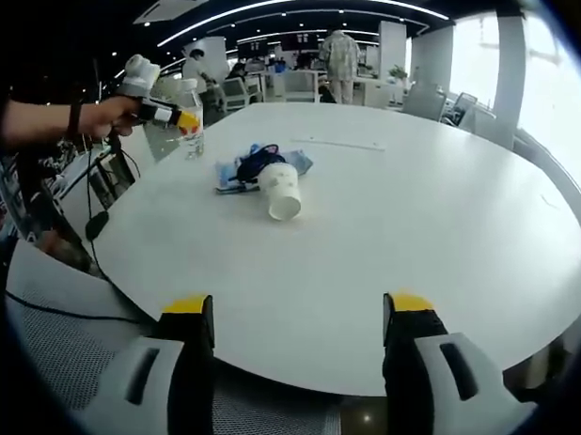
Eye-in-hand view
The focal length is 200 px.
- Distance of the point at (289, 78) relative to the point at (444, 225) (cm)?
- 250.4 centimeters
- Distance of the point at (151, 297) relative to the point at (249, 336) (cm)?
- 16.5 centimeters
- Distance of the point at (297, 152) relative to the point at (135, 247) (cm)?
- 41.5 centimeters
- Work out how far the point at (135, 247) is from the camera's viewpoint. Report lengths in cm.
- 30.0 centimeters
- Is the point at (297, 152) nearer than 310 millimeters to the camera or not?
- Nope
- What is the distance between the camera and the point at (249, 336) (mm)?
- 195 millimeters
